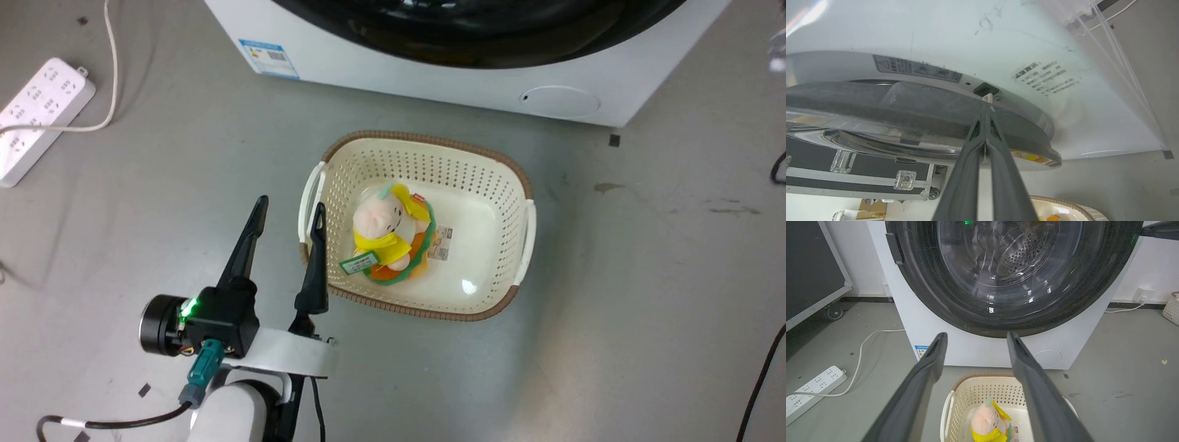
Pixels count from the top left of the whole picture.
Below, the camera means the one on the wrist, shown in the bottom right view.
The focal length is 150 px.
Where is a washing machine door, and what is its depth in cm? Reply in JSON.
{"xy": [1019, 279], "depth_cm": 41.1}
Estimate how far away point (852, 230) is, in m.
0.79
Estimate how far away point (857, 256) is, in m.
0.88
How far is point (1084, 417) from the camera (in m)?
0.48
